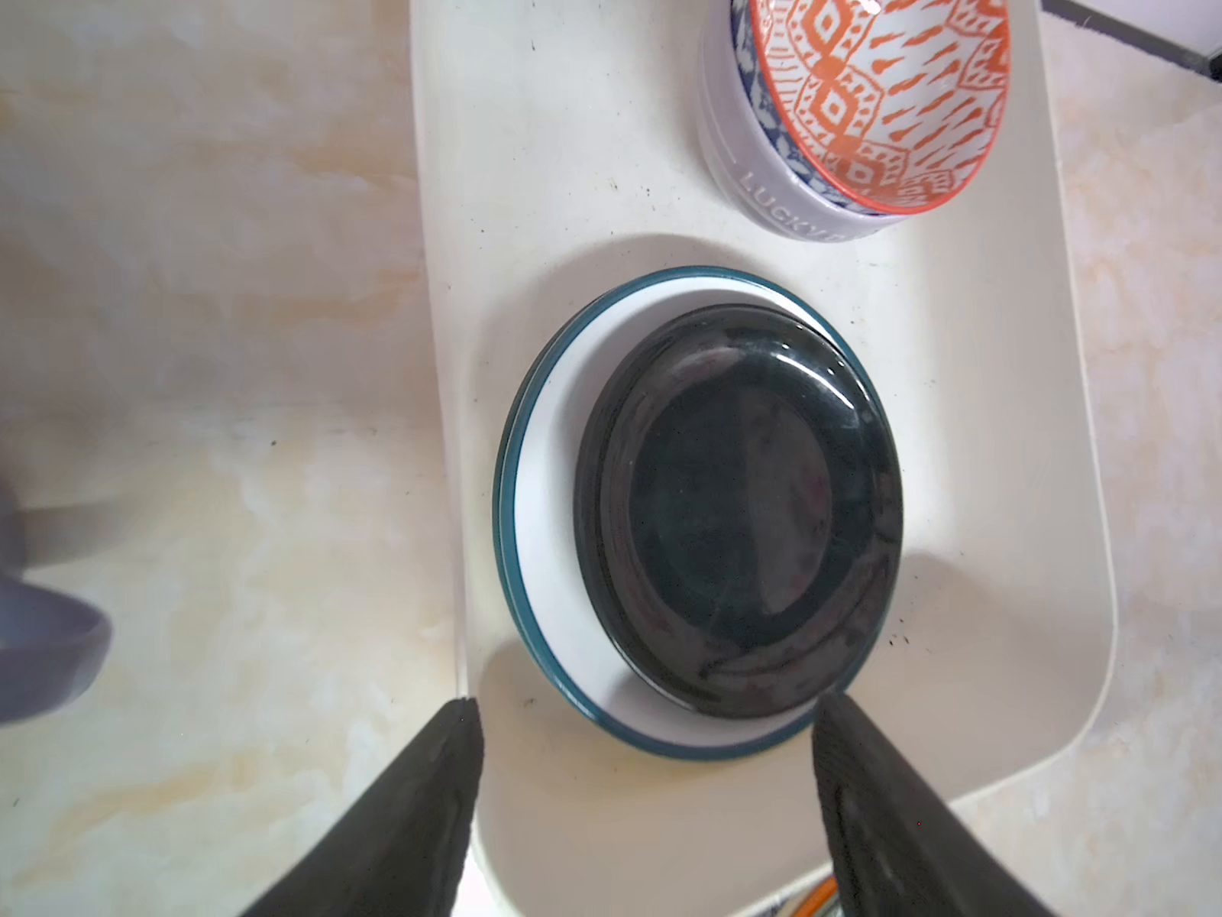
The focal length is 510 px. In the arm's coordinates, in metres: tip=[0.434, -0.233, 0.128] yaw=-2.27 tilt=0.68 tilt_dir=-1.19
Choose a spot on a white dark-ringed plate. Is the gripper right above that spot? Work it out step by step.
White dark-ringed plate: at (544, 556)
Going straight down, the gripper lands at: (540, 627)
Error right in the picture ≈ 0.001 m
Error up in the picture ≈ 0.022 m
Picture right, in the arm's axes = (cos(yaw), sin(yaw)) = (cos(-2.27), sin(-2.27)) = (-0.644, -0.765)
Picture up, in the arm's axes = (-sin(yaw), cos(yaw)) = (0.765, -0.644)
Move = error right × picture right + error up × picture up = 0.001 × (-0.644, -0.765) + 0.022 × (0.765, -0.644) = (0.016, -0.015) m
Goal = tip + move = (0.434, -0.233) + (0.016, -0.015) = (0.450, -0.248) m
Distance to move = √(0.016² + (-0.015)²) = 0.022 m
Lined up (within 0.02 m)? 0.022 ≥ 0.02, so no
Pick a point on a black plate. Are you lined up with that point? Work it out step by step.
Black plate: at (735, 509)
Going straight down, the gripper lands at: (540, 627)
Error right in the picture ≈ 0.086 m
Error up in the picture ≈ 0.038 m
Picture right, in the arm's axes = (cos(yaw), sin(yaw)) = (cos(-2.27), sin(-2.27)) = (-0.644, -0.765)
Picture up, in the arm's axes = (-sin(yaw), cos(yaw)) = (0.765, -0.644)
Move = error right × picture right + error up × picture up = 0.086 × (-0.644, -0.765) + 0.038 × (0.765, -0.644) = (-0.026, -0.090) m
Goal = tip + move = (0.434, -0.233) + (-0.026, -0.090) = (0.408, -0.323) m
Distance to move = √((-0.026)² + (-0.090)²) = 0.094 m
Lined up (within 0.02 m)? 0.094 ≥ 0.02, so no
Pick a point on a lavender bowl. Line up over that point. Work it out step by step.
Lavender bowl: at (767, 199)
Going straight down, the gripper lands at: (540, 627)
Error right in the picture ≈ 0.079 m
Error up in the picture ≈ 0.150 m
Picture right, in the arm's axes = (cos(yaw), sin(yaw)) = (cos(-2.27), sin(-2.27)) = (-0.644, -0.765)
Picture up, in the arm's axes = (-sin(yaw), cos(yaw)) = (0.765, -0.644)
Move = error right × picture right + error up × picture up = 0.079 × (-0.644, -0.765) + 0.150 × (0.765, -0.644) = (0.064, -0.157) m
Goal = tip + move = (0.434, -0.233) + (0.064, -0.157) = (0.498, -0.390) m
Distance to move = √(0.064² + (-0.157)²) = 0.170 m
Lined up before the move (within 0.02 m)? 0.170 ≥ 0.02, so no
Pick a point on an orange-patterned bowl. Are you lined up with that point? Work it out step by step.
Orange-patterned bowl: at (886, 96)
Going straight down, the gripper lands at: (540, 627)
Error right in the picture ≈ 0.147 m
Error up in the picture ≈ 0.212 m
Picture right, in the arm's axes = (cos(yaw), sin(yaw)) = (cos(-2.27), sin(-2.27)) = (-0.644, -0.765)
Picture up, in the arm's axes = (-sin(yaw), cos(yaw)) = (0.765, -0.644)
Move = error right × picture right + error up × picture up = 0.147 × (-0.644, -0.765) + 0.212 × (0.765, -0.644) = (0.068, -0.249) m
Goal = tip + move = (0.434, -0.233) + (0.068, -0.249) = (0.502, -0.482) m
Distance to move = √(0.068² + (-0.249)²) = 0.258 m
Lined up (within 0.02 m)? 0.258 ≥ 0.02, so no
